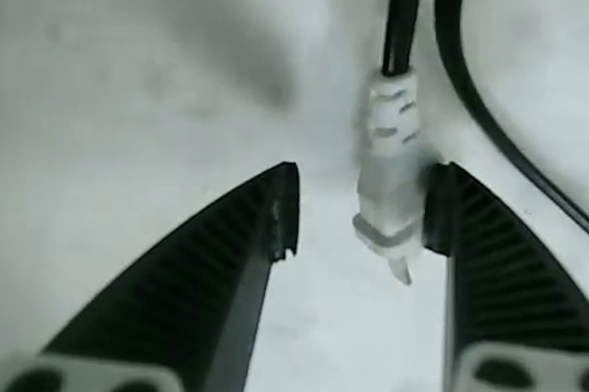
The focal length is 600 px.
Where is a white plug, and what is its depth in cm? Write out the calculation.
Position in the image: (398, 160)
Opposite edges: (361, 172), (425, 179)
Size in pixels = √((425 − 361)² + (179 − 172)²) = 64 px
Physical size ≈ 1.4 cm
Depth = focal length × physical size ÷ size in pixels = 600 × 1.4 ÷ 64 = 13.1 cm
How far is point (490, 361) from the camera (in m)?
0.075
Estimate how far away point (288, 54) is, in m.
0.121
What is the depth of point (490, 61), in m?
0.118
